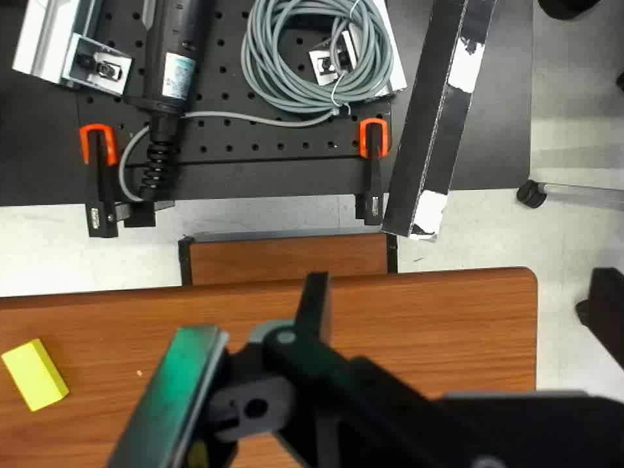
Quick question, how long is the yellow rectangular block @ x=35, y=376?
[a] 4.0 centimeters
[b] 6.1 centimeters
[b] 6.1 centimeters
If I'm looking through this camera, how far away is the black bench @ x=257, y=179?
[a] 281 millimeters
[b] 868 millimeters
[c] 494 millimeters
[c] 494 millimeters
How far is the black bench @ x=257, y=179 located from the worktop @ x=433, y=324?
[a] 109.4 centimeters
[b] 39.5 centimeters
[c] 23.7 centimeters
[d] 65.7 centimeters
[c] 23.7 centimeters
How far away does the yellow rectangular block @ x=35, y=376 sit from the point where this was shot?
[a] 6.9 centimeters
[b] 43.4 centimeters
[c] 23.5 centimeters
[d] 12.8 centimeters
[b] 43.4 centimeters
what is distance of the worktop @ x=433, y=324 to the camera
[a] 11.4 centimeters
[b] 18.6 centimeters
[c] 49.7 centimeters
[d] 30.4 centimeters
[c] 49.7 centimeters
